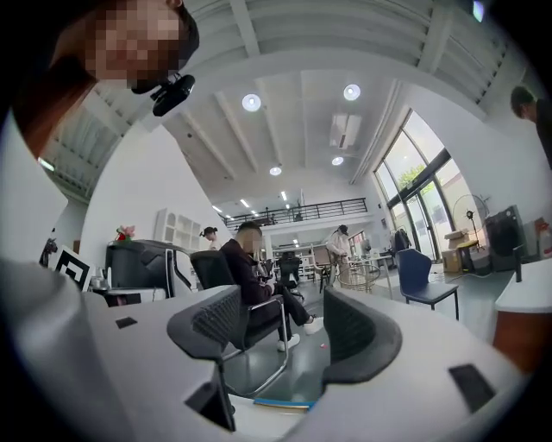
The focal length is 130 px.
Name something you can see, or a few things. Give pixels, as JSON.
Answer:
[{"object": "blue squeegee", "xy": [280, 403]}]

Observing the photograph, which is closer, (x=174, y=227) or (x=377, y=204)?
(x=174, y=227)

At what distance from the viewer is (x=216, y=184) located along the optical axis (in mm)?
6922

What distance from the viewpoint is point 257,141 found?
5.26m

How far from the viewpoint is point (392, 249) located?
401.9cm

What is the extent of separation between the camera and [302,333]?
1336 mm

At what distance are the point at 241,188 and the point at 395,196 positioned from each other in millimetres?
7050

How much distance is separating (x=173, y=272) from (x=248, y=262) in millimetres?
768

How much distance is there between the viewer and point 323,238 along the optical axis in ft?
21.11

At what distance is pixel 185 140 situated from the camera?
4316mm

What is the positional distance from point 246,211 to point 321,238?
165.16 inches

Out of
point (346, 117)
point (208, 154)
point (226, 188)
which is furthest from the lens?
point (226, 188)

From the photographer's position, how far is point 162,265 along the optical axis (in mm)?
842

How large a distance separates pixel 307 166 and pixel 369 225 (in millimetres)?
4472

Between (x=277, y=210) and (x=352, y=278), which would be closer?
(x=352, y=278)

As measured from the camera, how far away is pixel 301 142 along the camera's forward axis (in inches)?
210.12

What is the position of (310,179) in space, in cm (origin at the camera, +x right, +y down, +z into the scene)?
(165.2, -224.1, 651.7)

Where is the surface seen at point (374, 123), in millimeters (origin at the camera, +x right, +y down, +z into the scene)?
(3524, -3595, 3447)
